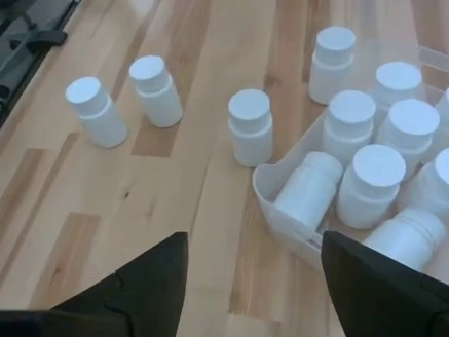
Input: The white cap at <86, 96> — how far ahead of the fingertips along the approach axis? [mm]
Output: Around 232 millimetres to go.
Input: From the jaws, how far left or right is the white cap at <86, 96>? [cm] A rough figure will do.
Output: About 14 centimetres to the left, I think.
